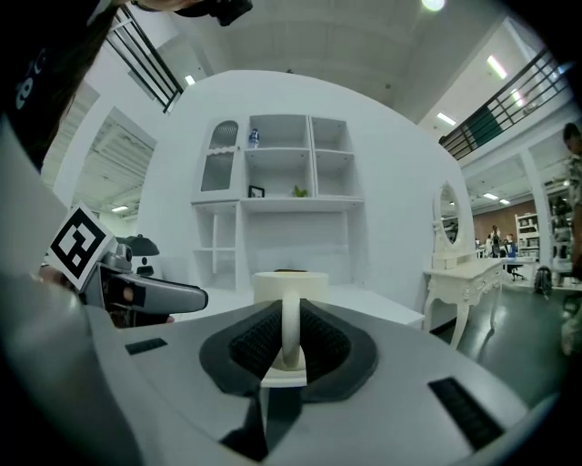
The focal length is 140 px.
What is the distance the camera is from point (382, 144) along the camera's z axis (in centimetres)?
98.7

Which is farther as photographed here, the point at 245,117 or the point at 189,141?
the point at 189,141

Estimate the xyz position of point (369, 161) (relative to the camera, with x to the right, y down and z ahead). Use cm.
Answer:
(63.3, -57.4, 95.5)

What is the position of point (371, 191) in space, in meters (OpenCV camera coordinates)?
(0.568, -0.290, 0.876)

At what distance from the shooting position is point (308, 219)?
0.957 metres

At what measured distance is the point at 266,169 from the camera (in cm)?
94.2

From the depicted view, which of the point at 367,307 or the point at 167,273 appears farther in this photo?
the point at 167,273

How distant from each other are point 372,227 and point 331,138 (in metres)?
0.777

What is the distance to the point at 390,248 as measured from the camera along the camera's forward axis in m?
0.884

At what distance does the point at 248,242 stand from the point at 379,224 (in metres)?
0.922

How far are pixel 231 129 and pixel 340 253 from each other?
1114 mm

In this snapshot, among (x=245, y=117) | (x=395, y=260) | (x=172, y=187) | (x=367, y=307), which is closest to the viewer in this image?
(x=367, y=307)

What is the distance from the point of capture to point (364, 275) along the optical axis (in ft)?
2.397

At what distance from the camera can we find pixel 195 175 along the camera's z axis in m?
0.680

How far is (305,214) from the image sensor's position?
96.0cm

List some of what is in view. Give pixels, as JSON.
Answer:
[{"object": "dark garment", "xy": [35, 65]}]

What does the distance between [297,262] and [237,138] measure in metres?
0.864

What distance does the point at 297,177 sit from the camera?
961mm
